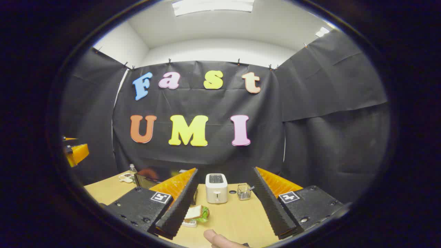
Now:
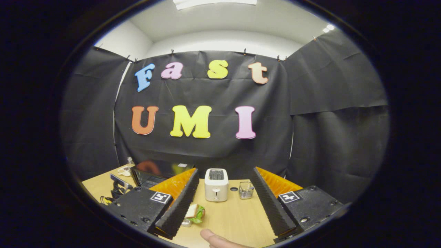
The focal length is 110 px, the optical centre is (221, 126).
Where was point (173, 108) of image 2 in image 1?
[171, 117]
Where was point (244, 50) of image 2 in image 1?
[238, 60]
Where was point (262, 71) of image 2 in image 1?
[255, 81]
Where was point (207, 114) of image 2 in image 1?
[204, 123]
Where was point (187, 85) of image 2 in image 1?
[185, 96]
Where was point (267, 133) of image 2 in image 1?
[261, 139]
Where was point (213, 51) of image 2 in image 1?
[208, 61]
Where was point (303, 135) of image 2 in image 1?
[295, 140]
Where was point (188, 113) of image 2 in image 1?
[186, 122]
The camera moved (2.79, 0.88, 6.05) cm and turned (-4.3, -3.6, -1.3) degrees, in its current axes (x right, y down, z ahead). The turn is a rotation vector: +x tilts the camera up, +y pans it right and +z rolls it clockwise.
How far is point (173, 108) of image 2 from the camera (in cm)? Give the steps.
Match in image 1: (171, 117)
Lens distortion: too large to triangulate
Depth by eye ≈ 91.2 cm
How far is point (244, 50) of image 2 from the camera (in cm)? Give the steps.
Match in image 1: (238, 60)
Lens distortion: too large to triangulate
Depth by eye ≈ 93.5 cm
